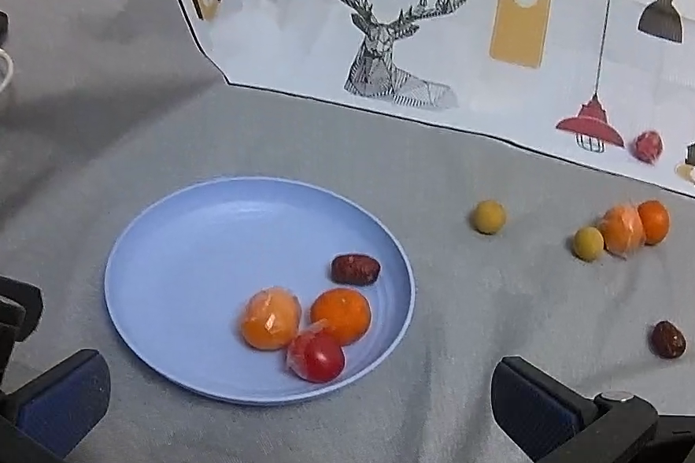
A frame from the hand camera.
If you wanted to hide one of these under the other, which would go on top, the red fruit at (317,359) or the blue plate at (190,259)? The blue plate.
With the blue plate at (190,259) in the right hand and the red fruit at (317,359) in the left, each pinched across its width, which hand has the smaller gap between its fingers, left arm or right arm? Left arm.
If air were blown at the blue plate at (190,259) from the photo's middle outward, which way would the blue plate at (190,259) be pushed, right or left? Left.
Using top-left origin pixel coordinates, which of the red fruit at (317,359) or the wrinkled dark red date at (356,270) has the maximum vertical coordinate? The red fruit.
